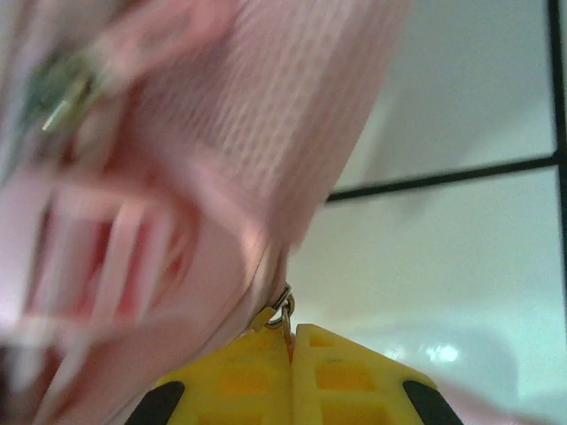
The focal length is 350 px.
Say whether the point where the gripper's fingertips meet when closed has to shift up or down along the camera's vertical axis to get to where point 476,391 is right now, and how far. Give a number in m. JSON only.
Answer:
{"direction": "down", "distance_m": 0.022}

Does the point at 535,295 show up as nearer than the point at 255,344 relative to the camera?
No

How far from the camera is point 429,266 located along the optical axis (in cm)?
10.6

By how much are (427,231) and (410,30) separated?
57mm

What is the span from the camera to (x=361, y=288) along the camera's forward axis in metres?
0.109

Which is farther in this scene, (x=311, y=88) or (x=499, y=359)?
(x=499, y=359)

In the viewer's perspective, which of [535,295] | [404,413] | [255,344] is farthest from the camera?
[535,295]

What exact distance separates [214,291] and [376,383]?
0.055 metres

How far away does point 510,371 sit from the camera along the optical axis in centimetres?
10.9

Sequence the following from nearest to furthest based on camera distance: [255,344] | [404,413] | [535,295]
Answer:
1. [404,413]
2. [255,344]
3. [535,295]

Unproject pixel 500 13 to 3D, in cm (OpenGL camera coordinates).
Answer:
(5.9, 5.5, -9.4)

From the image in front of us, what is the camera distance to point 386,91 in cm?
9.9

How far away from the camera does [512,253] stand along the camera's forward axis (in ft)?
0.339

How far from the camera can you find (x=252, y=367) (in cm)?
7.1

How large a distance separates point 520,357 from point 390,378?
72 millimetres

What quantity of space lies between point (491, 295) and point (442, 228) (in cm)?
2.6

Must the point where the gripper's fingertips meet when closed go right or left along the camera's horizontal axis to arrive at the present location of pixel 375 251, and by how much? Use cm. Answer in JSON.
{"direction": "right", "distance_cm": 2.6}

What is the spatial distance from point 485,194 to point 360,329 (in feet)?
0.183

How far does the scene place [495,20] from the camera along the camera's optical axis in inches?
3.70

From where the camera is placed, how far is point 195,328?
10.4 centimetres

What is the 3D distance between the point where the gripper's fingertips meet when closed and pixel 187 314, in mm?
33

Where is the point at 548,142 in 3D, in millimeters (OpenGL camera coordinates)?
(75, 21, -98)

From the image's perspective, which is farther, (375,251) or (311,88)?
(375,251)

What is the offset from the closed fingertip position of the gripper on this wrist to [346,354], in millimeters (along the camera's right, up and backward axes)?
(11, 5, 20)

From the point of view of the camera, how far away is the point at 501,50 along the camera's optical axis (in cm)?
9.5

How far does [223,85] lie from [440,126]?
6.2cm

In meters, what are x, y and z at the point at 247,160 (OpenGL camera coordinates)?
(-0.009, 0.015, -0.092)
